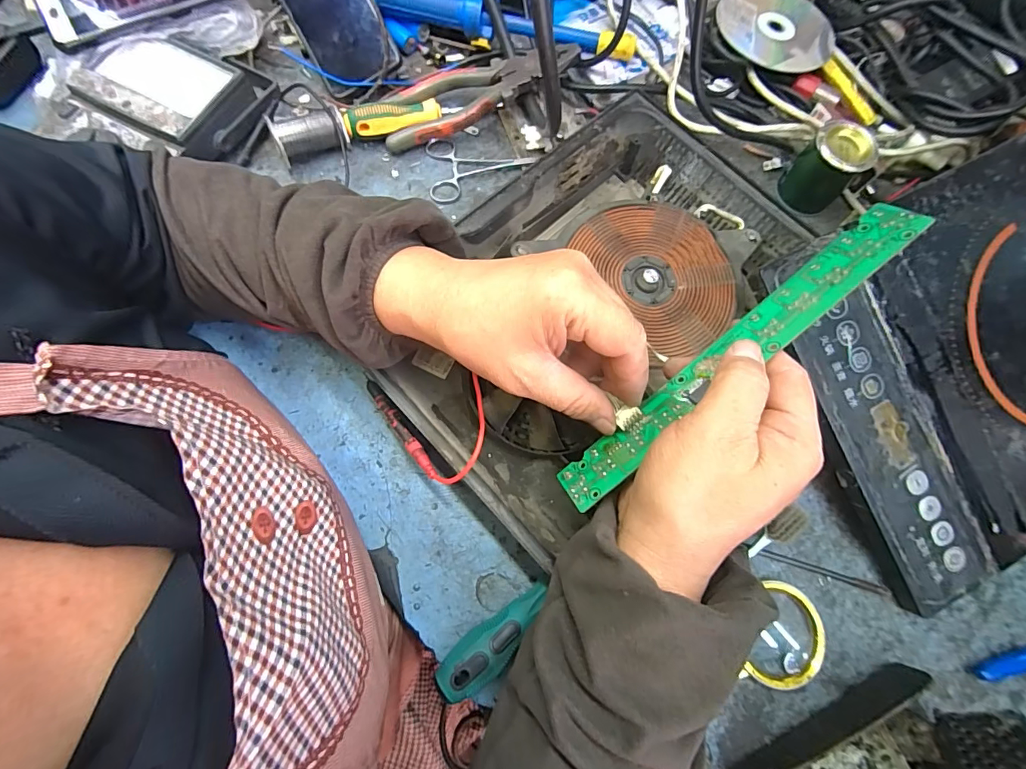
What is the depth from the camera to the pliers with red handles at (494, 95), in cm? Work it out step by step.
Opposite edges: (385, 140), (578, 51)
Actual size across the line of sight ≈ 20.0 cm
Size in pixels = √((578 - 385)² + (140 - 51)²) = 213 px
Focal length ≈ 450 px
Distance = focal length × actual size / size in pixels = 450 × 20.0 / 213 = 42.3 cm
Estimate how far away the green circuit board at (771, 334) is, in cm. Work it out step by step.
Opposite edges: (567, 494), (907, 210)
Actual size across the line of sight ≈ 25.1 cm
Size in pixels = √((907 - 567)² + (494 - 210)²) = 443 px
Distance = focal length × actual size / size in pixels = 450 × 25.1 / 443 = 25.5 cm
